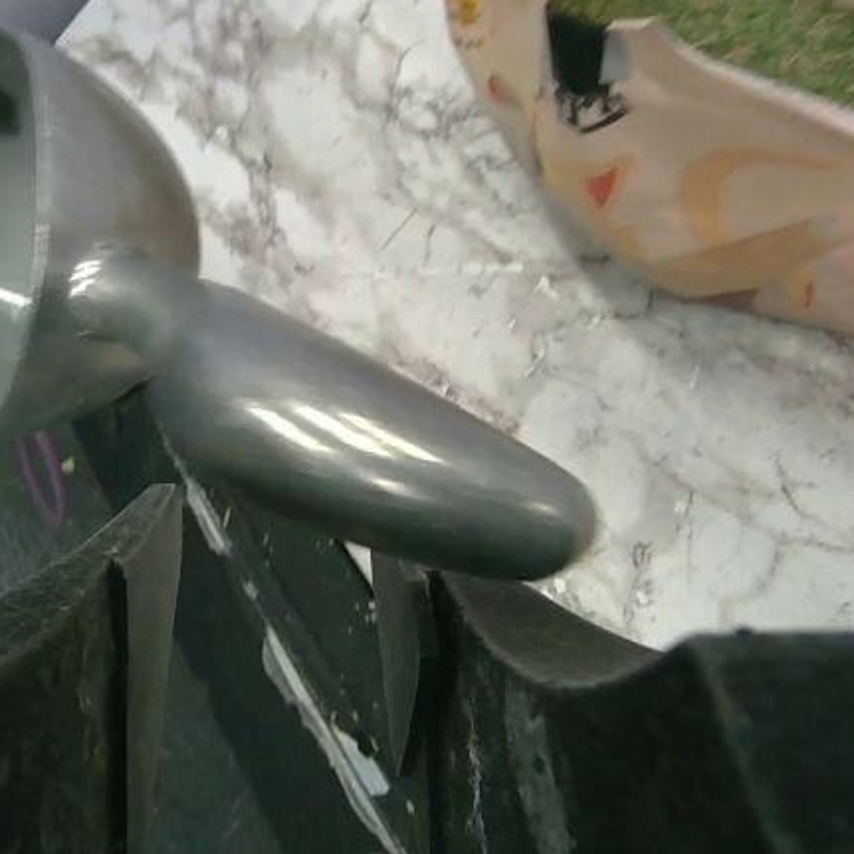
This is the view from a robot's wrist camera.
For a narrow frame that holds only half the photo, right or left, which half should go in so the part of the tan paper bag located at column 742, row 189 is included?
Right
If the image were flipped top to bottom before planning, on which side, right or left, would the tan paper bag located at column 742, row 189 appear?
Right
